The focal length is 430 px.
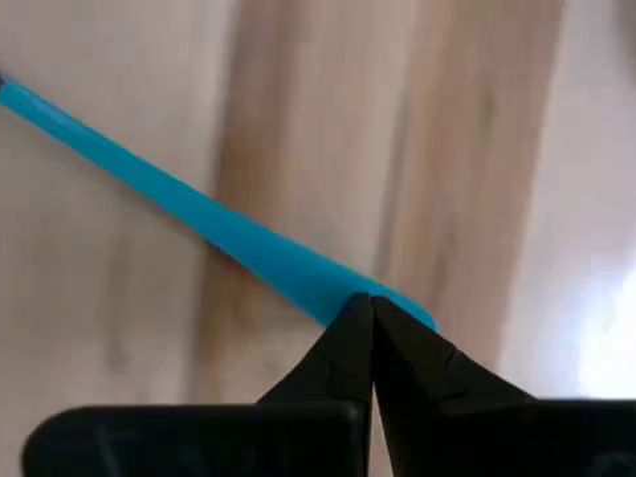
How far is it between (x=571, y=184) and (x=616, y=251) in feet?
0.08

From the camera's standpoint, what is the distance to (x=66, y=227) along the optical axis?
8.4cm

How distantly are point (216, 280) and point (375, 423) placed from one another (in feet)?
0.18

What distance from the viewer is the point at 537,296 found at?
108mm

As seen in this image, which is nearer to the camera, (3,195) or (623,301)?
(3,195)

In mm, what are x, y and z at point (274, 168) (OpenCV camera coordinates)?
(-9, -15, 90)

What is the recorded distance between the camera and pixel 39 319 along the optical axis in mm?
86

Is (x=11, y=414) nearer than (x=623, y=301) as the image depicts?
Yes

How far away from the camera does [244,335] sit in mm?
96

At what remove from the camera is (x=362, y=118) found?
92 mm

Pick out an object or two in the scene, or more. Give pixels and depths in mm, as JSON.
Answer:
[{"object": "teal-handled fork", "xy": [206, 228], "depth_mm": 87}]

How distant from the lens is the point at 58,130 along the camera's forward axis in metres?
0.08

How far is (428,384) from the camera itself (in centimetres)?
6.2

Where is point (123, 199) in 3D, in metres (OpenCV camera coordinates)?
(-0.038, -0.008, 0.085)

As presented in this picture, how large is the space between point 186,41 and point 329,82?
2.9cm

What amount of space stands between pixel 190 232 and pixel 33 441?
57 mm

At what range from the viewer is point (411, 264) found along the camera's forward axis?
10.1 cm
